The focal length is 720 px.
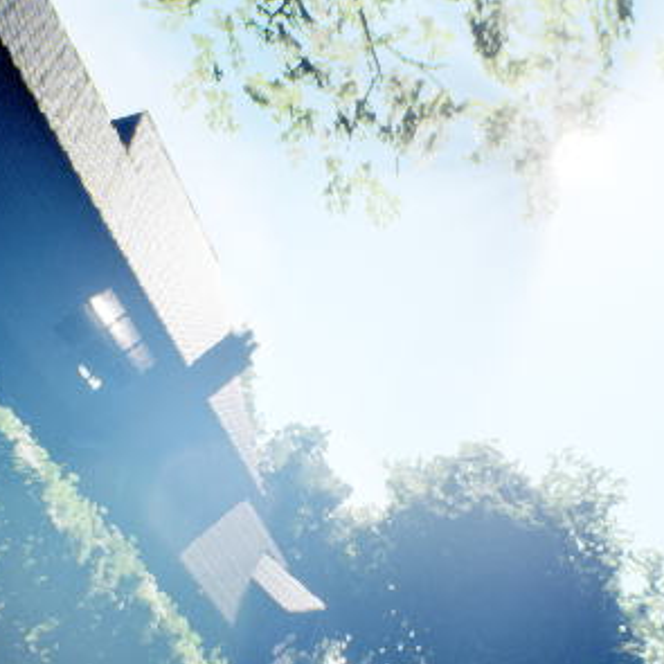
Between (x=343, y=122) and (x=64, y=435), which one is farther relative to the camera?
(x=64, y=435)

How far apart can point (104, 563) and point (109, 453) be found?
10.5 meters

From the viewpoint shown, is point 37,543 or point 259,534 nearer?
point 37,543

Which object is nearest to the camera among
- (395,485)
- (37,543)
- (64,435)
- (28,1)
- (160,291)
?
(37,543)

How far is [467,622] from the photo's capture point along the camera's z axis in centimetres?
4802

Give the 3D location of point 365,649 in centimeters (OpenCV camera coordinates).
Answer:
(267, 2569, 5499)

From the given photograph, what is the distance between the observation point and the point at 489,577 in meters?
46.0

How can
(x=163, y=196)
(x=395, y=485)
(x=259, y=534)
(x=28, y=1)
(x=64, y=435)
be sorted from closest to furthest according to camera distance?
1. (x=28, y=1)
2. (x=64, y=435)
3. (x=163, y=196)
4. (x=259, y=534)
5. (x=395, y=485)

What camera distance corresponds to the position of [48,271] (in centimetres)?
1763

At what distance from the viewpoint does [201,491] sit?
24.5 m

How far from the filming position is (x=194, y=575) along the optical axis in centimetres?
2323

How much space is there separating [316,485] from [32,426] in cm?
5759

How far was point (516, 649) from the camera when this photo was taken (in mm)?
44155

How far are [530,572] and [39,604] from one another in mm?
42180

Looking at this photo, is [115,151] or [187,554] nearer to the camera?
[115,151]

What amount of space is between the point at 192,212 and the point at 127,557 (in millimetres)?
16853

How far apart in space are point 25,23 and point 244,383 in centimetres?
5430

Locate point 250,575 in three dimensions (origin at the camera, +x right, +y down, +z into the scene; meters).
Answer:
(-3.38, 10.18, 28.53)

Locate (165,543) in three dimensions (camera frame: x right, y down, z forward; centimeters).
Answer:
(-542, 695, 2231)

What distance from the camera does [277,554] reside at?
32843 mm

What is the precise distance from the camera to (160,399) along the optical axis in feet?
65.9

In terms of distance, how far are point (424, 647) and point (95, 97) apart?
46019mm

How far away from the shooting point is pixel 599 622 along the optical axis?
48049mm
